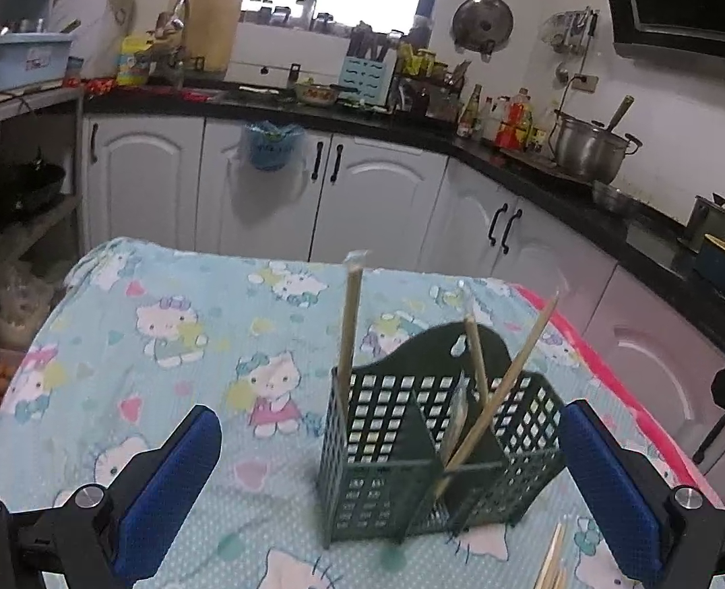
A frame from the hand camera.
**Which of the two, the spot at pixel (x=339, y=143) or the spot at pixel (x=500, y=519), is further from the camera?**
Farther: the spot at pixel (x=339, y=143)

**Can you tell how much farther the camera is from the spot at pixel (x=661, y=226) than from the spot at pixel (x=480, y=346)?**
Just about 726 mm.

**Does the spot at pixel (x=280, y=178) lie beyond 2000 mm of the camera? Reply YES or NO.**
NO

